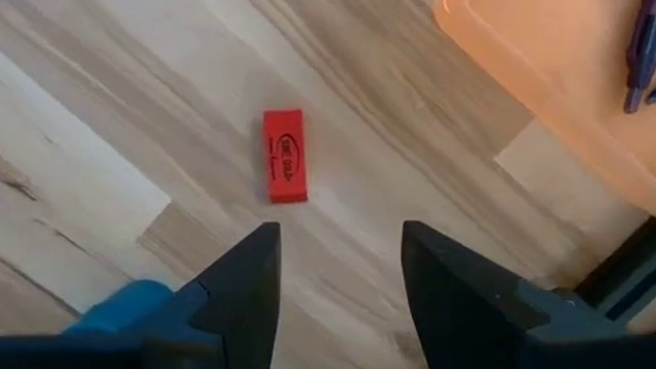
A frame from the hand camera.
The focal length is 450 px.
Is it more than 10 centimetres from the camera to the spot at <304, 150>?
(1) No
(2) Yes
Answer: 2
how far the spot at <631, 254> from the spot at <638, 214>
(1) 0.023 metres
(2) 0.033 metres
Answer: 1
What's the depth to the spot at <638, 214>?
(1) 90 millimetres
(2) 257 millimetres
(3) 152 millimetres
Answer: 2
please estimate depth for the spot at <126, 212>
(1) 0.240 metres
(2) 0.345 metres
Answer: 1
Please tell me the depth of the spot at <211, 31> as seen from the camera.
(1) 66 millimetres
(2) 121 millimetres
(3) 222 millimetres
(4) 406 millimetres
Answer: 3
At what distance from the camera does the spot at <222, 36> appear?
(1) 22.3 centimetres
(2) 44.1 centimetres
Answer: 1
